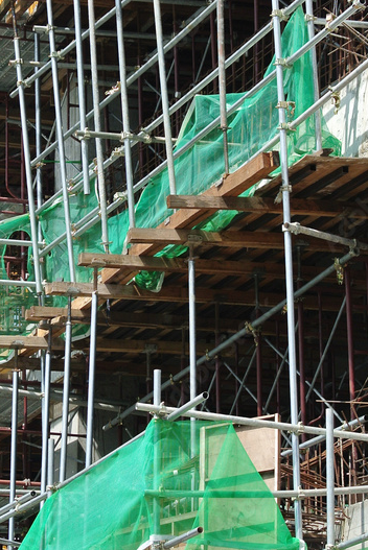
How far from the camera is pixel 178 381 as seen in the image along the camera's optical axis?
2555cm

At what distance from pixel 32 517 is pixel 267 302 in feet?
22.9

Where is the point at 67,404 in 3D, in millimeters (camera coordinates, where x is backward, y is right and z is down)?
(-23536, -1388, 1542)

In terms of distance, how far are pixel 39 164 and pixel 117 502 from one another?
7.53 m

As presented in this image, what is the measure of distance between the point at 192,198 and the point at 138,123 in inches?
288

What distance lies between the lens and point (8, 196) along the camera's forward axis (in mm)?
29743

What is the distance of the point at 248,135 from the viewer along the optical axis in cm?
2040

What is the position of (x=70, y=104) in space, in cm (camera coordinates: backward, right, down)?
(-2838, -164, -246)

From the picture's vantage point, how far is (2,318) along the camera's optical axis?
26342mm

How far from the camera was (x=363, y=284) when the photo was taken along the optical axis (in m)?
21.5

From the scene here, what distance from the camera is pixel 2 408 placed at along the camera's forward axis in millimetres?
27995

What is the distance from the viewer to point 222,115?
66.7ft

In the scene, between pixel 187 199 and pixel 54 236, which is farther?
pixel 54 236

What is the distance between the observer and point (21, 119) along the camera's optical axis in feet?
88.1

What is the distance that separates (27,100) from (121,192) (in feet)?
22.2

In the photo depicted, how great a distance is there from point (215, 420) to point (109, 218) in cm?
597

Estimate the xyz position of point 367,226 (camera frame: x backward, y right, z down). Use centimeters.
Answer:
(-2098, 195, -51)

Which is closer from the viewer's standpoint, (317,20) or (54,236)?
(317,20)

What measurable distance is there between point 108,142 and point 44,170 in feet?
8.42

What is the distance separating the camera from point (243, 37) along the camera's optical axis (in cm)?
2621
